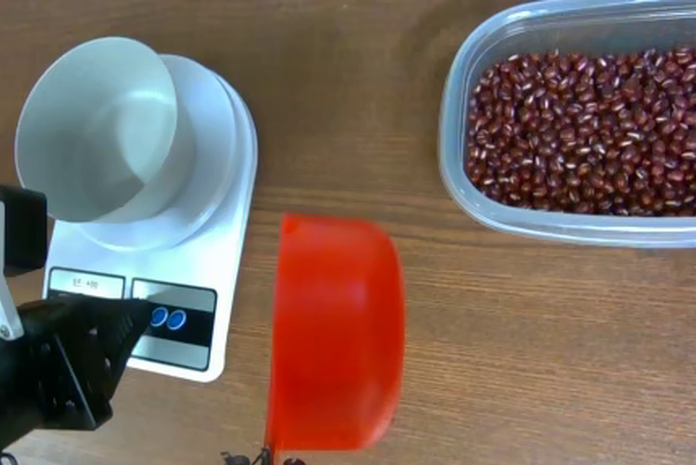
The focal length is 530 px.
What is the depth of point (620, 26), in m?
0.258
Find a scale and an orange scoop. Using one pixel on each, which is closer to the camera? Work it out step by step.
Scale: pixel (161, 260), depth ≈ 36.6 cm
Orange scoop: pixel (337, 342), depth ≈ 9.4 cm
Depths: 9.4 < 36.6
Closer to the camera: orange scoop
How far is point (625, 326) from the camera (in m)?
0.291
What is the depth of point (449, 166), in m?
0.262
